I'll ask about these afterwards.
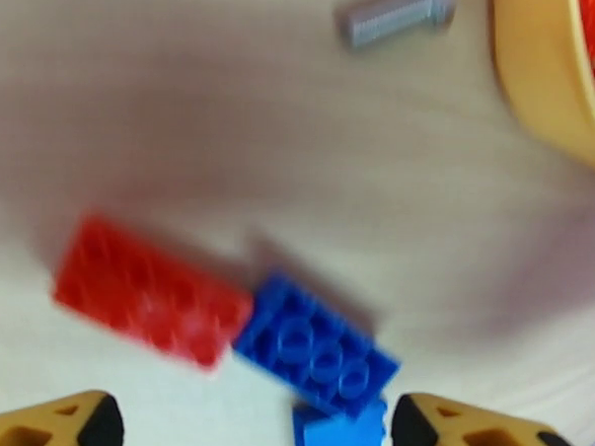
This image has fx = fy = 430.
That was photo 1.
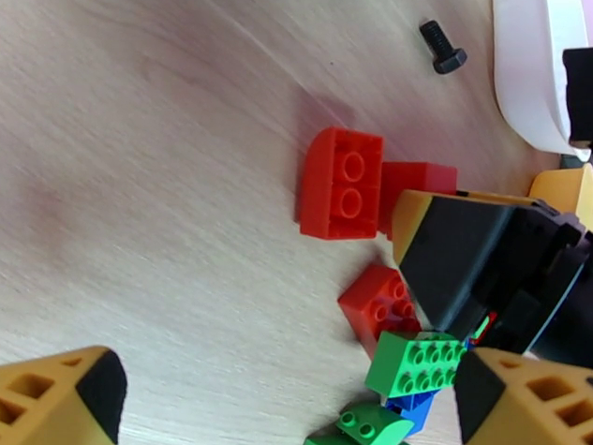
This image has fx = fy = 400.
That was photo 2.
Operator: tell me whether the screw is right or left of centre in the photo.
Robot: right
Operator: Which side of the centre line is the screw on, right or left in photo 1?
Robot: right
